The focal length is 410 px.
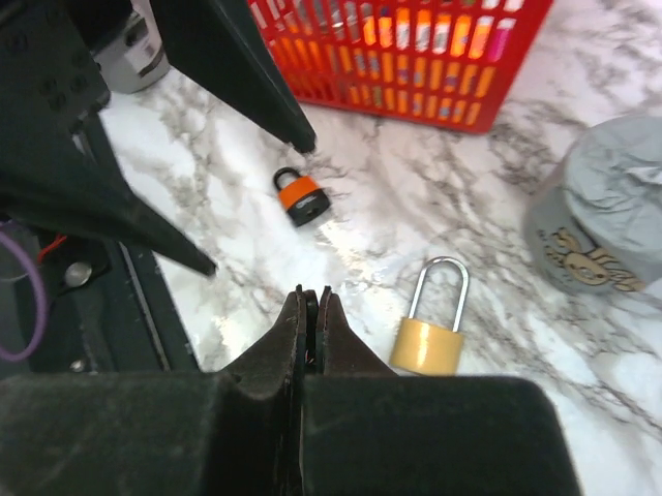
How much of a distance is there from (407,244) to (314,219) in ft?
0.331

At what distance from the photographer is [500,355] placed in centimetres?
35.7

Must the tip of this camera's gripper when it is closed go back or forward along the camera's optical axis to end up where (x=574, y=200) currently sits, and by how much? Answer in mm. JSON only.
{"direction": "forward", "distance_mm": 132}

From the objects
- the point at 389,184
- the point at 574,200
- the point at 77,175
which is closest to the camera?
the point at 77,175

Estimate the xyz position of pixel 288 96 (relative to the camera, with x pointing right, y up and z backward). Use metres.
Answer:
(-0.017, 0.057, -0.151)

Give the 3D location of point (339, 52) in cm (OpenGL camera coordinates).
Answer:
(0.6, 18.8, -38.4)

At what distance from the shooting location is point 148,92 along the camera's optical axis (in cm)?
54.6

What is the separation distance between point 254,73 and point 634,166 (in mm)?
267

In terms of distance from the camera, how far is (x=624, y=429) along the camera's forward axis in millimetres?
322

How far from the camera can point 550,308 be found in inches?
14.39

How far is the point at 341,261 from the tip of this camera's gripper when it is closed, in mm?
264

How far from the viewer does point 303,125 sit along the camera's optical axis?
0.158 meters

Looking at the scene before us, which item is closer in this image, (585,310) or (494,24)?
(494,24)

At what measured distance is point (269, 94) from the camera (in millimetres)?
149

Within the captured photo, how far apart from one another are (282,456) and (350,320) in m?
0.331

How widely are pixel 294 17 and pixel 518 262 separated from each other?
0.306 metres

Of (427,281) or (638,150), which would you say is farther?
(427,281)

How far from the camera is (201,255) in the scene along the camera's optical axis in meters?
0.138

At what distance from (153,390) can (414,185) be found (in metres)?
0.420

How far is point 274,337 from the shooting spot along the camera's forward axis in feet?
0.330

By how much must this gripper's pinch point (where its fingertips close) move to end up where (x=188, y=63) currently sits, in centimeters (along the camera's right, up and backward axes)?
(-5.3, 9.6, -1.5)

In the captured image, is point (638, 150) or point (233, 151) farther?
point (233, 151)

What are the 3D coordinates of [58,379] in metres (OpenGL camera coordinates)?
(-0.024, -0.011, -0.034)

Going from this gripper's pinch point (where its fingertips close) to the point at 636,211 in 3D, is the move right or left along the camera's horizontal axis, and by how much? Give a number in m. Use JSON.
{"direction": "right", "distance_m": 0.206}

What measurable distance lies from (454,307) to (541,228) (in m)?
0.102

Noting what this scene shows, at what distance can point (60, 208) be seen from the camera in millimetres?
121

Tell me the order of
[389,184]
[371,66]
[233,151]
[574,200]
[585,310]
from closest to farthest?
[574,200]
[585,310]
[371,66]
[389,184]
[233,151]
